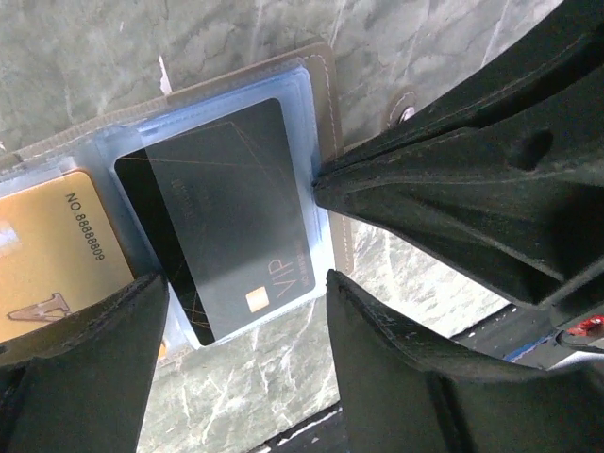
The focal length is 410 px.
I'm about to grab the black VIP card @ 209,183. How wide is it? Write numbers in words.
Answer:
five centimetres
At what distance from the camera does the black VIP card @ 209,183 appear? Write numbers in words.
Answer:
thirteen centimetres
